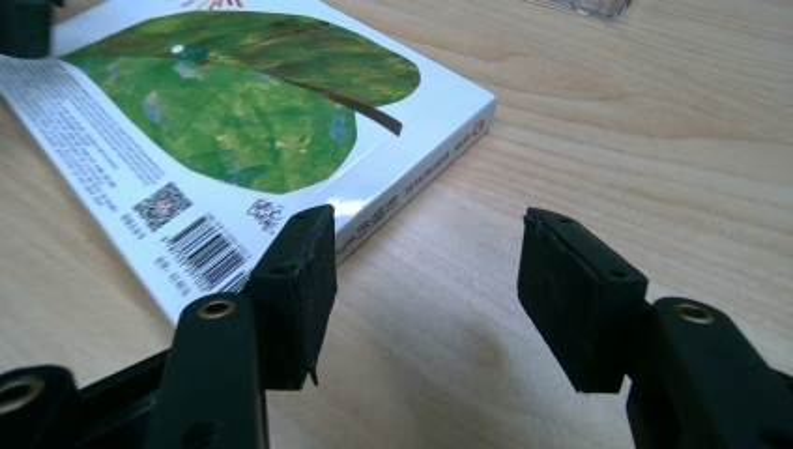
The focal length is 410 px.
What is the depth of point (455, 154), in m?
0.152
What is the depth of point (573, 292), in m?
0.076
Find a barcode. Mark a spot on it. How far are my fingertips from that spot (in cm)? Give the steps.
Where the fingertips would meet: pixel (428, 248), depth ≈ 11.2 cm
Barcode: pixel (204, 247), depth ≈ 10.9 cm
Ahead = object depth - fingertip depth = 10.9 - 11.2 = -0.3 cm
Right of the fingertips ≈ -6.0 cm
Down from the fingertips ≈ 0.0 cm
Total distance = √(ahead² + right² + down²) = √((-0.3)² + (-6.0)² + 0.0²) = 6.0 cm
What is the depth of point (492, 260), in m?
0.133
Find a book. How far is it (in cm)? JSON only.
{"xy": [219, 115], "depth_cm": 14.8}
